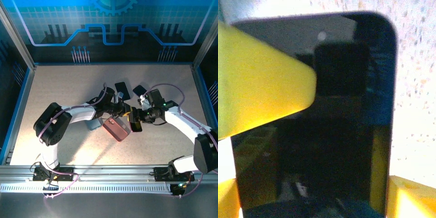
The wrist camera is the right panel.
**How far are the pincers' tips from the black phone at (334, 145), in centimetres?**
Distance from the fingertips to the black phone at (334, 145): 2.7 cm.

